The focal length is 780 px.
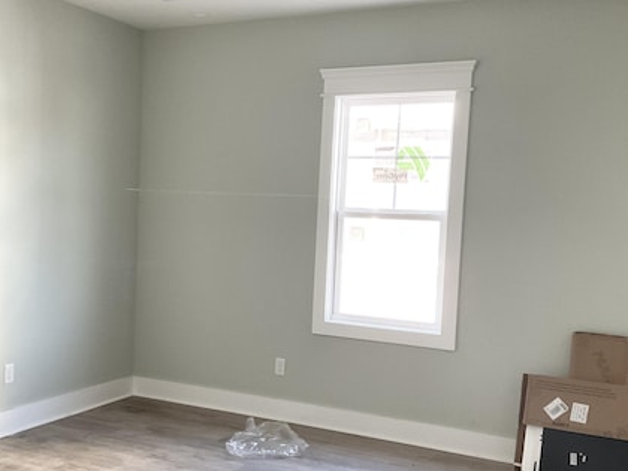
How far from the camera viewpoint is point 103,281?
5.25 metres

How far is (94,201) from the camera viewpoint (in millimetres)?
5120

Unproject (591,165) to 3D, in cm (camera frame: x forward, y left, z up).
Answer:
(435, -148, 37)

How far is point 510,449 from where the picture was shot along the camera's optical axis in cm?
450

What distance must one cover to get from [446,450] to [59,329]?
2.50 metres

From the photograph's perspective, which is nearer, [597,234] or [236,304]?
[597,234]

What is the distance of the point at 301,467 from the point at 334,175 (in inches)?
70.7

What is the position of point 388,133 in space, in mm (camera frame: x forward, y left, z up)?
(4876, -449, 622)

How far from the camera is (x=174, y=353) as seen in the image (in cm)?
545

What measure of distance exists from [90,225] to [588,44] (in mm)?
3177

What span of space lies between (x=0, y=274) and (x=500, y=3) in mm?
3232

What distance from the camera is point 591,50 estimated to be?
171 inches

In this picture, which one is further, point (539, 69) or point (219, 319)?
point (219, 319)

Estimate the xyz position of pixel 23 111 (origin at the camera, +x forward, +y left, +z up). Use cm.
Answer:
(451, 171, 73)

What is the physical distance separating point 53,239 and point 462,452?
9.15 feet

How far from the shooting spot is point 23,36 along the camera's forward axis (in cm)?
448

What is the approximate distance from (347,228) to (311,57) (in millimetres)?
1095

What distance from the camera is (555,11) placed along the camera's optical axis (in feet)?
14.5

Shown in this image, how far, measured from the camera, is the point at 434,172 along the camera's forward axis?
15.6 ft

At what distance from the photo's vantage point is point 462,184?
460 centimetres

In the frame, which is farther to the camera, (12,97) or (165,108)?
(165,108)
